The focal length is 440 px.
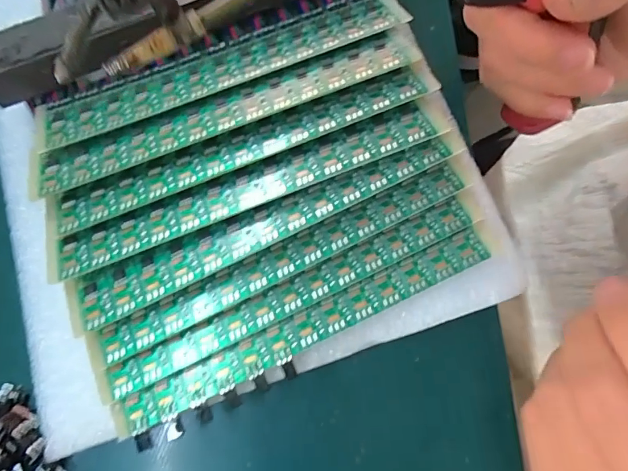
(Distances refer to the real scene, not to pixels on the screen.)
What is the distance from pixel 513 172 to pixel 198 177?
26.8 centimetres

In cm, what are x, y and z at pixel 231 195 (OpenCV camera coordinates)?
(-3.3, -1.6, 17.3)

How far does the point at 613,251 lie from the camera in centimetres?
27.6

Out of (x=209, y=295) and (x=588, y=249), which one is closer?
(x=209, y=295)

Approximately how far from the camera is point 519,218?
0.353 m

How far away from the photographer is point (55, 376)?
178mm

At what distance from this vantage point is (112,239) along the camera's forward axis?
17.2 cm

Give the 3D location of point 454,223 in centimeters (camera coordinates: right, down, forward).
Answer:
(5.8, -0.5, 17.8)

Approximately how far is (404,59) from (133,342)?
0.515 feet

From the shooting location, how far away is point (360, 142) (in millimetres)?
177

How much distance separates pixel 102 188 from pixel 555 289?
295 millimetres

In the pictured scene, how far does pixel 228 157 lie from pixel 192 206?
24 millimetres

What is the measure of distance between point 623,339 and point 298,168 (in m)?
0.119

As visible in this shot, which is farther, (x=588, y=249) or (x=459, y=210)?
(x=588, y=249)

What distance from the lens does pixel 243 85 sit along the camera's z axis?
18.4cm

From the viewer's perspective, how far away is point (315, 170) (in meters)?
0.174

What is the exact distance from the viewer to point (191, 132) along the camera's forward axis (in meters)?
0.176

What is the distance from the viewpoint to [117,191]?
17.5cm

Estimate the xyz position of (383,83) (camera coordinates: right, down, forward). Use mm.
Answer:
(29, -64, 183)

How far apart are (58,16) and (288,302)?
159 mm
